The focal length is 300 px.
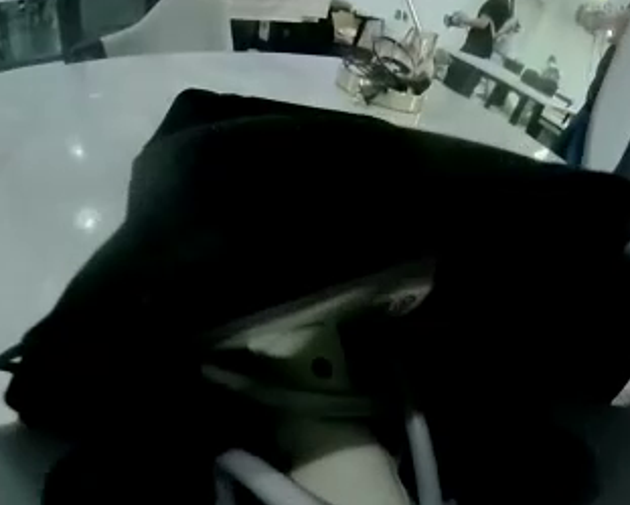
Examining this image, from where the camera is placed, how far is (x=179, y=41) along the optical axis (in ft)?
2.824

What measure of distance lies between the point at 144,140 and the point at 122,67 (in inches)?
8.32

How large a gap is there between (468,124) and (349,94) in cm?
22.6

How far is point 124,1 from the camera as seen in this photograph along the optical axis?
6.140 feet

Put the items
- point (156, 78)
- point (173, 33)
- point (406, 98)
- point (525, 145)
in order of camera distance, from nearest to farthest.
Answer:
point (156, 78) < point (406, 98) < point (525, 145) < point (173, 33)

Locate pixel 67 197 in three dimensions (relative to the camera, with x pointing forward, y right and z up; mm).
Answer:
(170, -163, 33)

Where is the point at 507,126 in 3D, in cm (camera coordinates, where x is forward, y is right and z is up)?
(54.1, 40.2, 25.9)

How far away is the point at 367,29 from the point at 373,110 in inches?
107.81

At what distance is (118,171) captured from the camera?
0.646 ft

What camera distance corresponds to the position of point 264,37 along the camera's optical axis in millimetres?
2618

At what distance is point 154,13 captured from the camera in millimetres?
789

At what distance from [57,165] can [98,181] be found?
45mm

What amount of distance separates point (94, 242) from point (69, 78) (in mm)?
301

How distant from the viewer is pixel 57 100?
24.7cm

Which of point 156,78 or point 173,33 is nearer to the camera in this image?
point 156,78

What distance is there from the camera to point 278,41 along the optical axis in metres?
2.609

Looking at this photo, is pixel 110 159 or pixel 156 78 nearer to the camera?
pixel 110 159

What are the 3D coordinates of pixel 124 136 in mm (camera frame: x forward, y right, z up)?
(226, -162, 95)

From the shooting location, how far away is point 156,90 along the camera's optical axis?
29.7 centimetres

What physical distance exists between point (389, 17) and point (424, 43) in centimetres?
358.0

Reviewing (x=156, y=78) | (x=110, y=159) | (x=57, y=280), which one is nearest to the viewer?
(x=57, y=280)

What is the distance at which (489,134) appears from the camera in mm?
461
